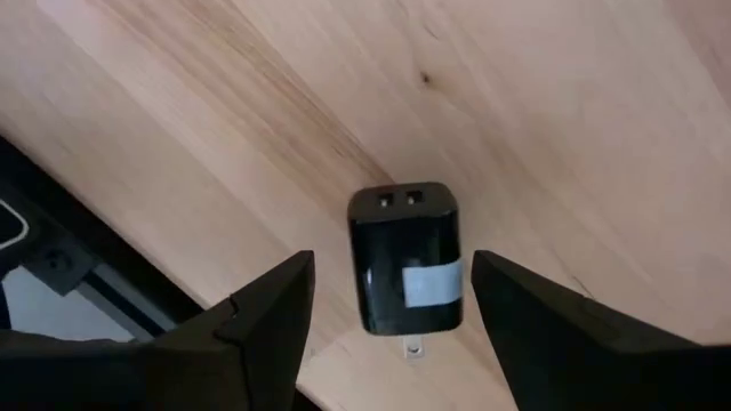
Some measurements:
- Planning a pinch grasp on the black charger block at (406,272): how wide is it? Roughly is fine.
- Approximately 3cm
